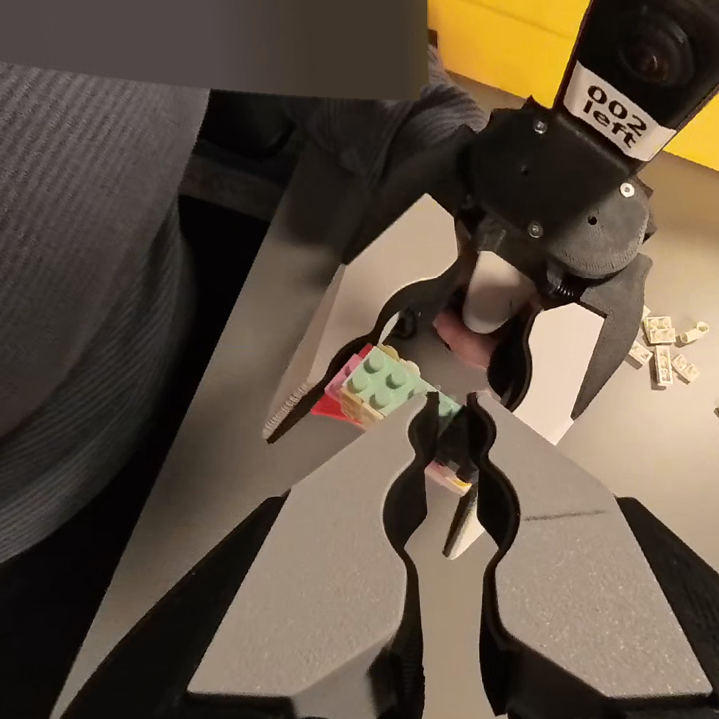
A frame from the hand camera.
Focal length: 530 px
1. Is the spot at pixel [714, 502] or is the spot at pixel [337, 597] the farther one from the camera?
the spot at pixel [714, 502]
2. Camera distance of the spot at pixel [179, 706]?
62 millimeters
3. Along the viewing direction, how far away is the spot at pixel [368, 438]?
113 millimeters
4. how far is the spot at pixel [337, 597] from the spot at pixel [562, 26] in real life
361 millimeters
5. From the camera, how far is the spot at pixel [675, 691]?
53 millimeters
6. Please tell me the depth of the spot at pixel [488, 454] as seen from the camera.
103 millimeters
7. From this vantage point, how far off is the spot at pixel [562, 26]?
328 millimeters
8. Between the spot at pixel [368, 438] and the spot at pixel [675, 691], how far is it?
73 millimeters
